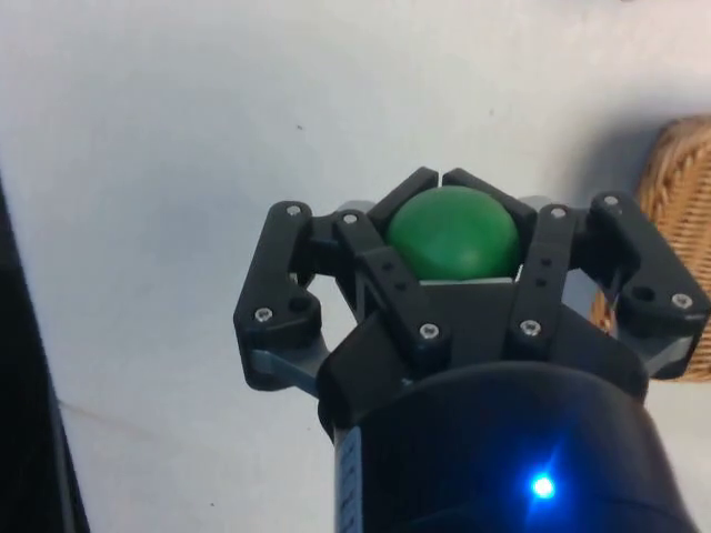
[INFO] foreground pick, point (286,490) vs point (261,92): point (261,92)
[INFO] distance camera to point (591,318) (cm): 42.4
[INFO] point (57,373) distance to camera (cm): 53.4
[INFO] camera range to point (349,187) (cm): 42.9
